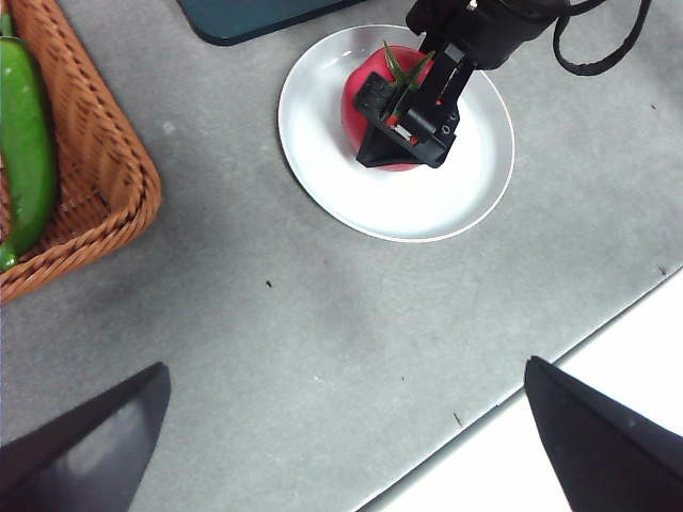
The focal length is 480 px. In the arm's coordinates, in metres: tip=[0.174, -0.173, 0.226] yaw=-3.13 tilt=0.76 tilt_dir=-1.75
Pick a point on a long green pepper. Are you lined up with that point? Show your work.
Long green pepper: at (27, 149)
Going straight down, the gripper lands at: (296, 421)
Offset right in the picture ~ -0.172 m
Offset up in the picture ~ 0.153 m
Picture right, in the arm's axes = (cos(yaw), sin(yaw)) = (cos(-3.13), sin(-3.13)) = (-1.000, -0.012)
Picture up, in the arm's axes = (-sin(yaw), cos(yaw)) = (0.012, -1.000)
Move = offset right * picture right + offset up * picture up = -0.172 * (-1.000, -0.012) + 0.153 * (0.012, -1.000) = (0.174, -0.151) m
New position = tip + move = (0.174, -0.173) + (0.174, -0.151) = (0.348, -0.324) m
Length of the move = sqrt(0.174**2 + (-0.151)**2) = 0.230 m
Lined up (within 0.02 m)? 0.230 >= 0.02, so no
